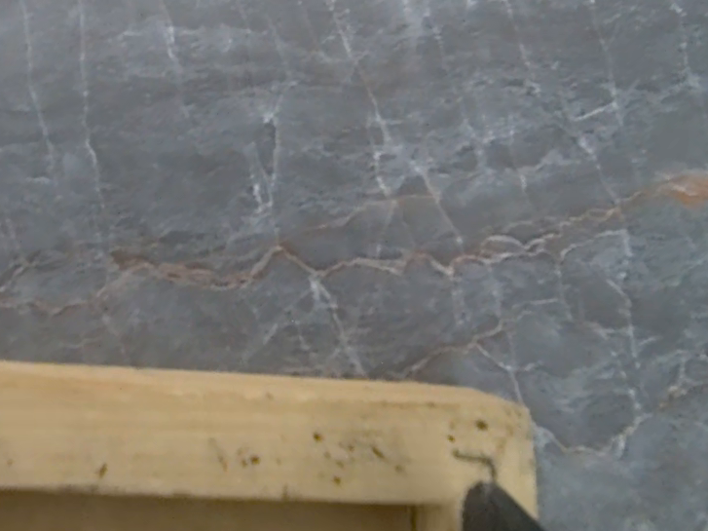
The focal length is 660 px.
Of the two, the surface at <314, 155> and the surface at <474, 479>, the one nearest the camera is the surface at <474, 479>.
The surface at <696, 91> is at a depth of 15.7 cm.
Looking through the camera, the surface at <508, 394> is about 14.0 cm away.
Relative to the camera, the surface at <275, 80> sits at a depth of 12.4 cm.
The distance from the camera to the surface at <411, 305> is 13.4 cm.
The camera is separated from the surface at <471, 175> by 13.9 cm.
